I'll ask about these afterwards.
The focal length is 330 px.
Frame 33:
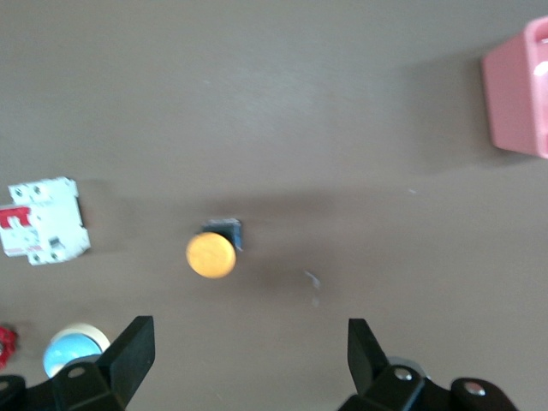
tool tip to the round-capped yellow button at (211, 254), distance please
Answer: About 12.7 centimeters.
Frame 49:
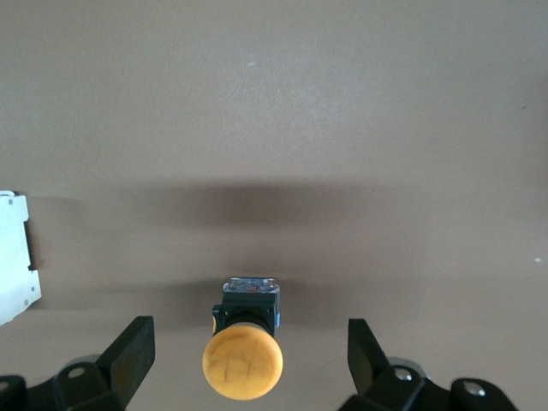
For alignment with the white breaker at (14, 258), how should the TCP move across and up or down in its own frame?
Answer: Left 15.6 centimeters, up 2.2 centimeters.
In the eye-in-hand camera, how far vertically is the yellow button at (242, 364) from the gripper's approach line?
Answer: Down 1.5 centimeters.
